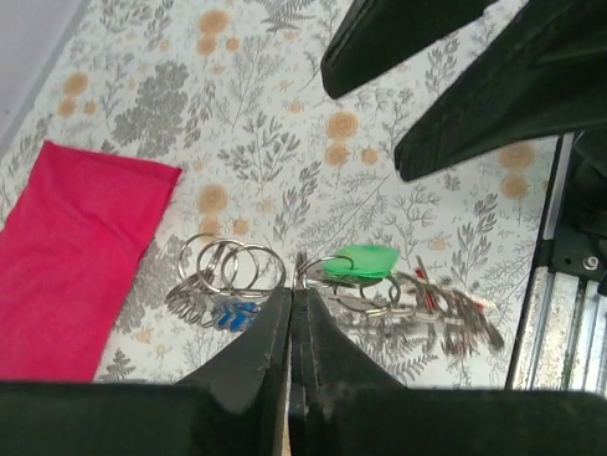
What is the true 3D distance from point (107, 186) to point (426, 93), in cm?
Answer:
Approx. 41.4 centimetres.
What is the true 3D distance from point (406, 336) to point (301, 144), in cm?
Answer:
Approx. 26.0 centimetres.
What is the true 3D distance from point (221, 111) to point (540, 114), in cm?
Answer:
Approx. 55.8 centimetres.
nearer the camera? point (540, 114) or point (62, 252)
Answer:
Point (540, 114).
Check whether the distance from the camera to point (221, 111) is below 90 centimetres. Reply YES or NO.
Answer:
YES.
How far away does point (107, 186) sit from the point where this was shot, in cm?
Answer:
Approx. 61.0 centimetres.
